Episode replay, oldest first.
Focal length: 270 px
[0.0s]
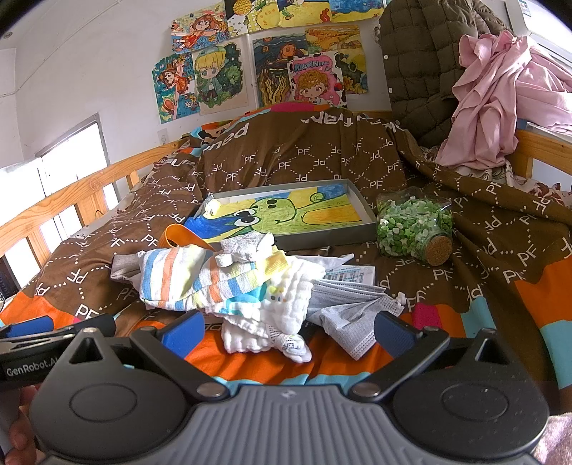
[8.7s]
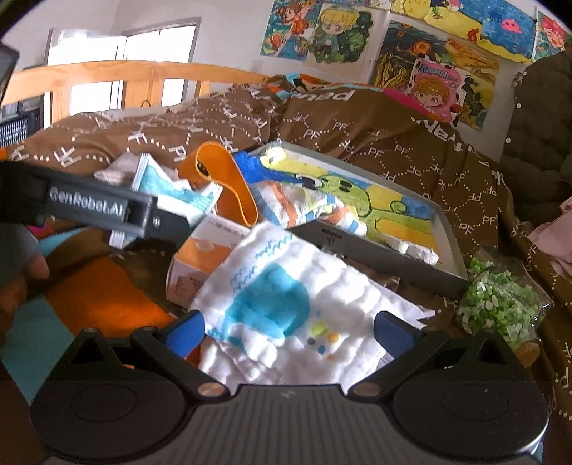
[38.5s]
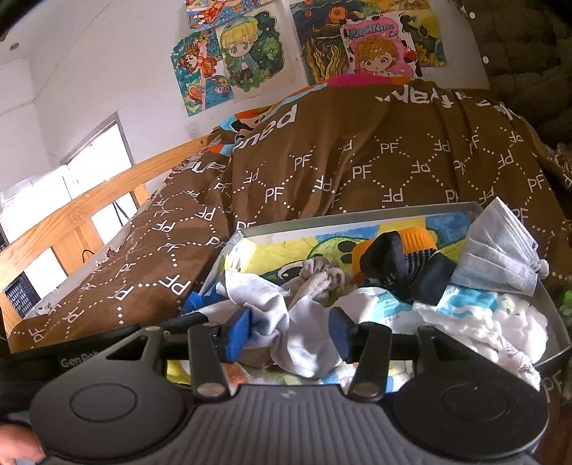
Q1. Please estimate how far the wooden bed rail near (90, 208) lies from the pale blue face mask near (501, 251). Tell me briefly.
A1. Around 68.1 centimetres, point to point.

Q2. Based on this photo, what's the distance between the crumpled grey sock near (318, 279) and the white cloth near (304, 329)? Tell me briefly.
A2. Approximately 6.6 centimetres.

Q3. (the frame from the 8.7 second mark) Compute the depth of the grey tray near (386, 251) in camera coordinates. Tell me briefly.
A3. Close to 28.1 centimetres.

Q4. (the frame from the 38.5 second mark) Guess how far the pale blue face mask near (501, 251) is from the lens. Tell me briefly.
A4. About 17.5 centimetres from the camera.

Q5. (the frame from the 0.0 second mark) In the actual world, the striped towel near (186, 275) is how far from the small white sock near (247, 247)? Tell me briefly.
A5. About 8.1 centimetres, straight-line.

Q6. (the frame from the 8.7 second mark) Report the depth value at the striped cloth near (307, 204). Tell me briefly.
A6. It's roughly 27.8 centimetres from the lens.

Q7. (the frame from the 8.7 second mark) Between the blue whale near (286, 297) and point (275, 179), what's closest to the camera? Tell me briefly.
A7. The blue whale near (286, 297) is the nearer one.

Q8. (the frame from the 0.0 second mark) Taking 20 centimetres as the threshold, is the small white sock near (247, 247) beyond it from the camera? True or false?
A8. true

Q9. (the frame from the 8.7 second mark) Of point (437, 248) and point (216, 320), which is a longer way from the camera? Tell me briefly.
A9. point (437, 248)

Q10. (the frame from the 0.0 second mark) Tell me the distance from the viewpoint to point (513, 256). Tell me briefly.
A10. It's about 25.6 centimetres away.

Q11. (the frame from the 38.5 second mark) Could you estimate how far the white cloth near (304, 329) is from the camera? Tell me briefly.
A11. Estimated at 18.5 centimetres.

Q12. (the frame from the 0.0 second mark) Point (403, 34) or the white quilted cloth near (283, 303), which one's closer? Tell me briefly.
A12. The white quilted cloth near (283, 303) is in front.

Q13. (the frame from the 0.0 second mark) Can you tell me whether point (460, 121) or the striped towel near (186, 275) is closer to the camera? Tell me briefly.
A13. The striped towel near (186, 275) is the nearer one.

